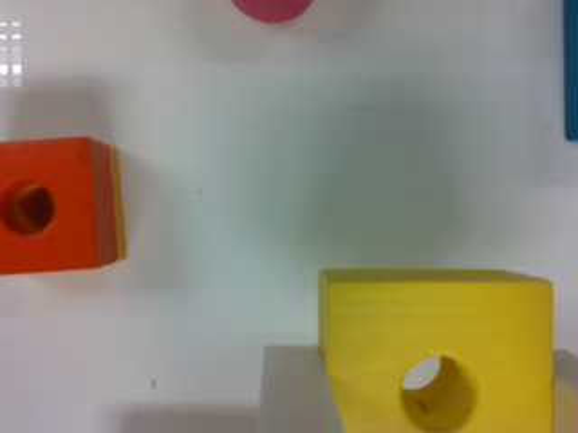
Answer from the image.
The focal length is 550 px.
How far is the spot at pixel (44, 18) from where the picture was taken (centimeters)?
It's 19.6 centimeters away.
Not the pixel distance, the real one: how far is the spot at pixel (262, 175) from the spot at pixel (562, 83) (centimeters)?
11.1 centimeters
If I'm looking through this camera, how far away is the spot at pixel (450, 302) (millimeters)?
114 millimeters or so.
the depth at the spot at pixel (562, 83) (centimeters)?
About 19.9 centimeters from the camera.
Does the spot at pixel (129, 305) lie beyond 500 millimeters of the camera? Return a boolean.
false
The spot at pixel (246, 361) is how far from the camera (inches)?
Roughly 7.8 inches from the viewpoint.
